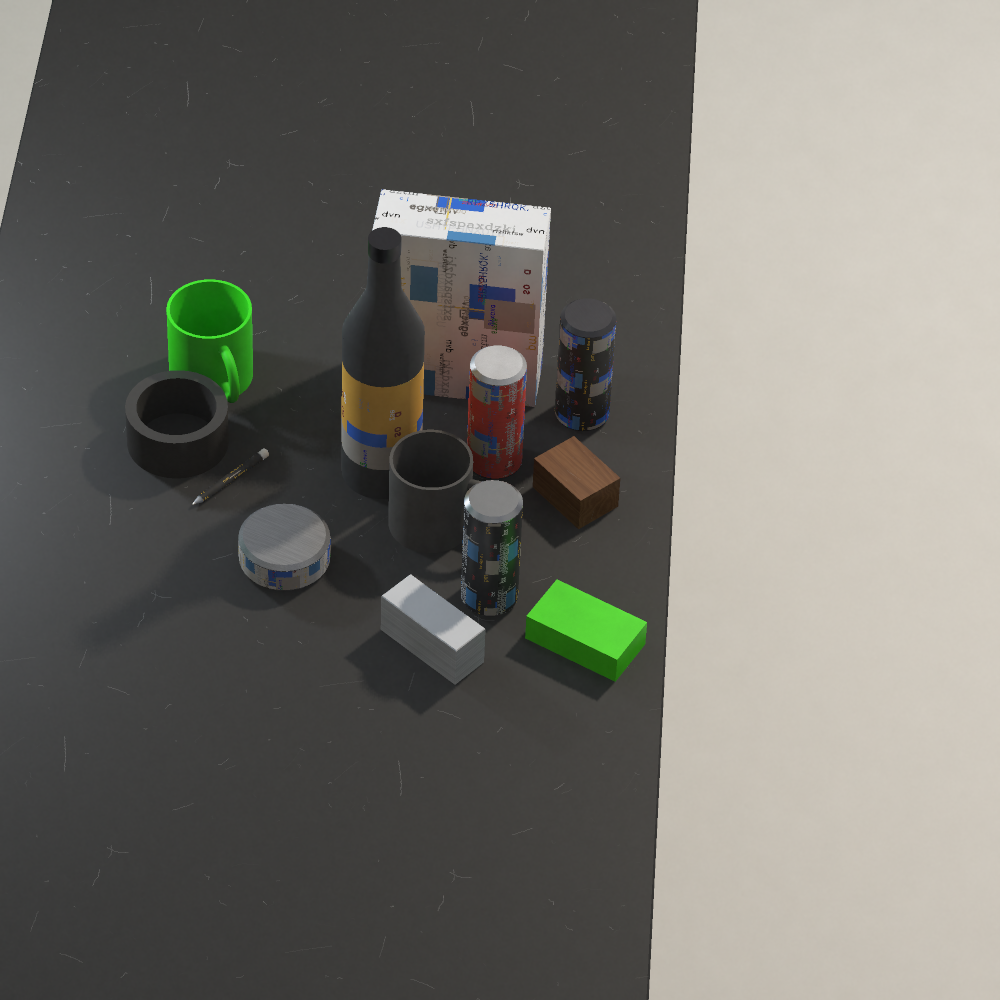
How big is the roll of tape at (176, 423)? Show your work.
True span: about 10.8 cm
Endpoints: (175, 370), (178, 477)
Span in the image = sqrt((178 - 175)^2 + (477 - 370)^2) = 107 px
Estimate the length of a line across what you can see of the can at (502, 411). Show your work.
True span: about 5.3 cm
Endpoints: (468, 410), (524, 413)
Span in the image = sqrt((524 - 468)^2 + (413 - 410)^2) = 56 px
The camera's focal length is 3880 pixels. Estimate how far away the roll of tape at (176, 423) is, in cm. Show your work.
Distance = focal length * true span / span in the image = 3880 * 10.8 / 107 = 391.6 cm
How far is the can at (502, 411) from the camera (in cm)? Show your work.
Distance = focal length * true span / span in the image = 3880 * 5.3 / 56 = 367.2 cm
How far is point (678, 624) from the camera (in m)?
4.616
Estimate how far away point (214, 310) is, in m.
3.773
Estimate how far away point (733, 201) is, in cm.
513.1
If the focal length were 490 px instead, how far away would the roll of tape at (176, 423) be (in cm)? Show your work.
Distance = focal length * true span / span in the image = 490 * 10.8 / 107 = 49.5 cm
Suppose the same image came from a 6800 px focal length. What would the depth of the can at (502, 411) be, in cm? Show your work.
Distance = focal length * true span / span in the image = 6800 * 5.3 / 56 = 643.6 cm
